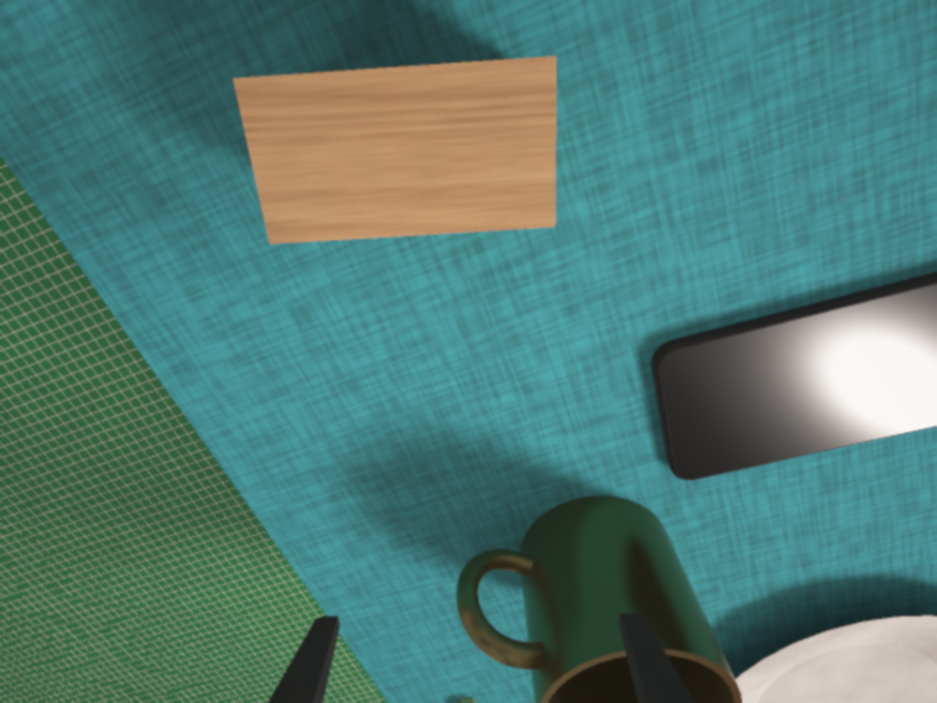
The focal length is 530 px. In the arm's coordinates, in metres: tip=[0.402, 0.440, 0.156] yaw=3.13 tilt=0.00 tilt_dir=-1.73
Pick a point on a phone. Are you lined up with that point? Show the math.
Phone: pixel (800, 380)
Where the gripper would land: (475, 392)
Gap right in the picture: about 0.142 m
Gap up in the picture: about 0.008 m
Picture right, in the arm's axes = (cos(yaw), sin(yaw)) = (cos(3.13), sin(3.13)) = (-1.000, 0.012)
Picture up, in the arm's axes = (-sin(yaw), cos(yaw)) = (-0.012, -1.000)
Move = gap right * picture right + gap up * picture up = 0.142 * (-1.000, 0.012) + 0.008 * (-0.012, -1.000) = (-0.142, -0.006) m
Target = tip + move = (0.402, 0.440) + (-0.142, -0.006) = (0.260, 0.434) m
Distance to move = sqrt((-0.142)^2 + (-0.006)^2) = 0.142 m
Lined up (within 0.02 m)? 0.142 >= 0.02, so no
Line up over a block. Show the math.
Block: pixel (403, 150)
Where the gripper would land: (475, 392)
Gap right in the picture: about -0.017 m
Gap up in the picture: about 0.109 m
Picture right, in the arm's axes = (cos(yaw), sin(yaw)) = (cos(3.13), sin(3.13)) = (-1.000, 0.012)
Picture up, in the arm's axes = (-sin(yaw), cos(yaw)) = (-0.012, -1.000)
Move = gap right * picture right + gap up * picture up = -0.017 * (-1.000, 0.012) + 0.109 * (-0.012, -1.000) = (0.016, -0.109) m
Target = tip + move = (0.402, 0.440) + (0.016, -0.109) = (0.418, 0.331) m
Distance to move = sqrt(0.016^2 + (-0.109)^2) = 0.110 m
Lined up already (within 0.02 m)? 0.110 >= 0.02, so no
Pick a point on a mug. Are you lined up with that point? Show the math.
Mug: pixel (584, 599)
Where the gripper would land: (475, 392)
Gap right in the picture: about 0.044 m
Gap up in the picture: about -0.065 m
Picture right, in the arm's axes = (cos(yaw), sin(yaw)) = (cos(3.13), sin(3.13)) = (-1.000, 0.012)
Picture up, in the arm's axes = (-sin(yaw), cos(yaw)) = (-0.012, -1.000)
Move = gap right * picture right + gap up * picture up = 0.044 * (-1.000, 0.012) + (-0.065) * (-0.012, -1.000) = (-0.043, 0.066) m
Target = tip + move = (0.402, 0.440) + (-0.043, 0.066) = (0.359, 0.506) m
Distance to move = sqrt((-0.043)^2 + 0.066^2) = 0.079 m
Lined up (within 0.02 m)? 0.079 >= 0.02, so no
